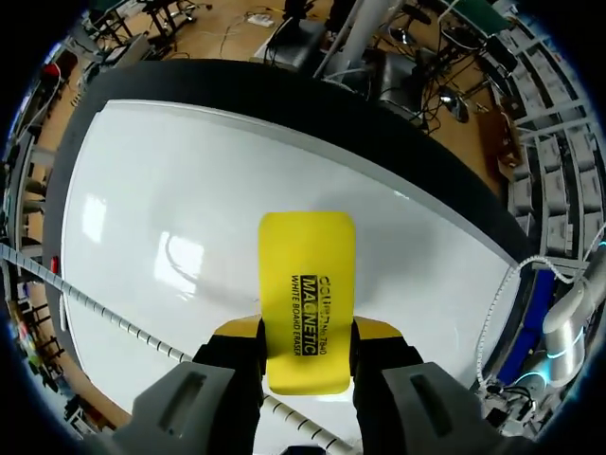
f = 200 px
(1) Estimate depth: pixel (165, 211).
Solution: It's 6.3 inches away.
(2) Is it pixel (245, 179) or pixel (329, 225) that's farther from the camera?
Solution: My answer is pixel (245, 179).
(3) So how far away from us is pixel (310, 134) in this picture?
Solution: Estimated at 7.0 inches.
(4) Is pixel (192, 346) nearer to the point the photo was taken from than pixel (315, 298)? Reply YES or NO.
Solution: NO.
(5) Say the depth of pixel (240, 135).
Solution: It's roughly 6.6 inches from the lens.
